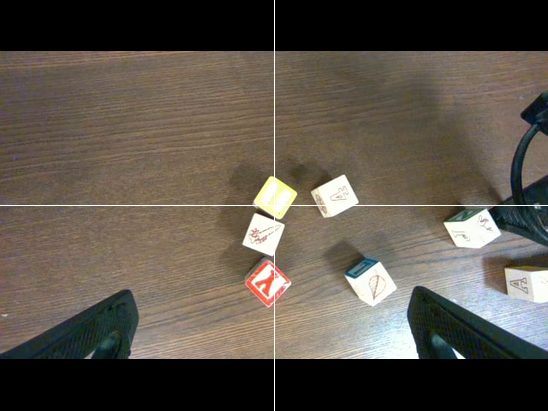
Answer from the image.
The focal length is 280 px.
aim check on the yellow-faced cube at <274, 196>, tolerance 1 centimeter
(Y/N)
N
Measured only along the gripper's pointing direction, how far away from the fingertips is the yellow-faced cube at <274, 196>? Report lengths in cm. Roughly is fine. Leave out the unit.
16
